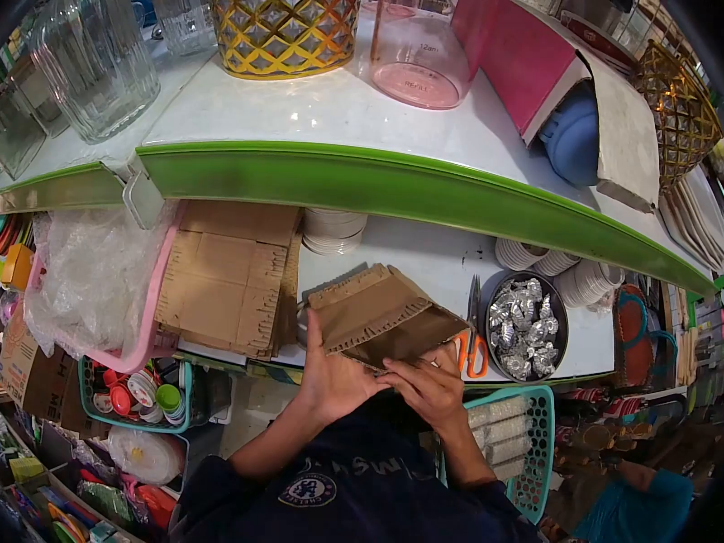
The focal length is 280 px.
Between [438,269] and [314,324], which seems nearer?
[314,324]

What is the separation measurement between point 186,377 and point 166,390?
0.104 metres

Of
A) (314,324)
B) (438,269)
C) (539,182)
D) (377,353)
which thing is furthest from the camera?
(438,269)

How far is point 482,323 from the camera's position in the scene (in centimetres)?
46.0

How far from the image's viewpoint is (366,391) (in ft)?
1.051

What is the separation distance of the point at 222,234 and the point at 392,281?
9.46 inches

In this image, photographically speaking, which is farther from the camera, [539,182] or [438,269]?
[438,269]

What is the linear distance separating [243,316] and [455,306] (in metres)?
0.354

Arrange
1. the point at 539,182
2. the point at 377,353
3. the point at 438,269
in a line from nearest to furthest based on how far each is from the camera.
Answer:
the point at 539,182
the point at 377,353
the point at 438,269

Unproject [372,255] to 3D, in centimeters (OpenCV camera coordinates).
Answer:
(1.8, -2.9, 48.8)

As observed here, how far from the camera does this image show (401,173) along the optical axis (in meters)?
0.122

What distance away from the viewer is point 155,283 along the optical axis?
287mm

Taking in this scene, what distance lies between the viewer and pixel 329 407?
0.294 meters

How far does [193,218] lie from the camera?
1.042 feet

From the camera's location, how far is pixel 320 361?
0.300 m

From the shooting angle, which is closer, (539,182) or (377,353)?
(539,182)

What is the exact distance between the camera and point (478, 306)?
1.564 feet

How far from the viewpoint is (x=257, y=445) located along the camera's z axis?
1.000 ft

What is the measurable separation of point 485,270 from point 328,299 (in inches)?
12.37

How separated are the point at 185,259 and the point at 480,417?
67.1 cm

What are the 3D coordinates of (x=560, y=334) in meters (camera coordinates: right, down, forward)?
(0.419, 0.131, 0.463)

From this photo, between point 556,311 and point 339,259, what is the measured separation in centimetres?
46.6

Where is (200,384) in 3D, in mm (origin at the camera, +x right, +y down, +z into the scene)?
(-491, 353, 695)
